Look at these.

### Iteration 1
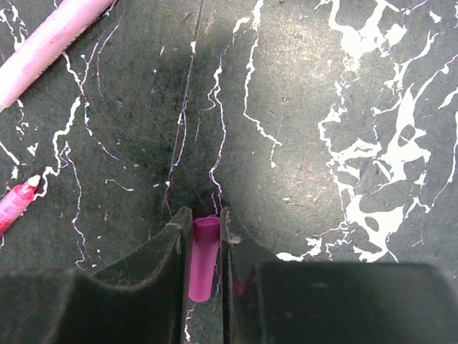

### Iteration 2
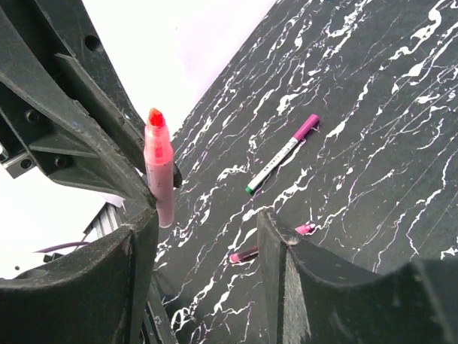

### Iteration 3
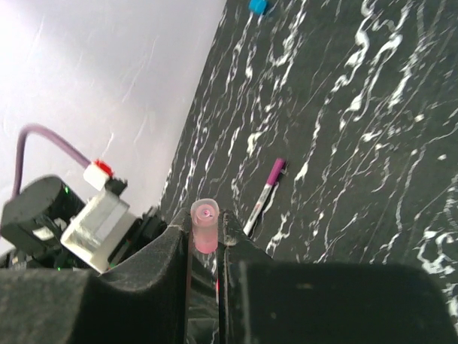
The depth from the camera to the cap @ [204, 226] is 14.1 cm.
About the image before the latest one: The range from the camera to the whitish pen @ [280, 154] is 45.8 cm.
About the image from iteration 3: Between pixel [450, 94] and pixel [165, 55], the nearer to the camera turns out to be pixel [450, 94].
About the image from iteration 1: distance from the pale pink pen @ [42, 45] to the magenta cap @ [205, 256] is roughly 10.8 cm
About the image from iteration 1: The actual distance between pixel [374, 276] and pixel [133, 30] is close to 12.6 cm.
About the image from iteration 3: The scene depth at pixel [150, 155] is 77.7 cm.
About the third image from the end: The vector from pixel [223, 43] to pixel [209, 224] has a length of 7.5 cm.
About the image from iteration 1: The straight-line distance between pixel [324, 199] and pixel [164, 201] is 7.4 cm.
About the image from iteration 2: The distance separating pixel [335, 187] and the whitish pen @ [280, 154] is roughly 10.4 cm.
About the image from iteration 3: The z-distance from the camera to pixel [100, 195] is 25.3 cm.
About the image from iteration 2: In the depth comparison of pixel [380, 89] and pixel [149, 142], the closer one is pixel [149, 142].
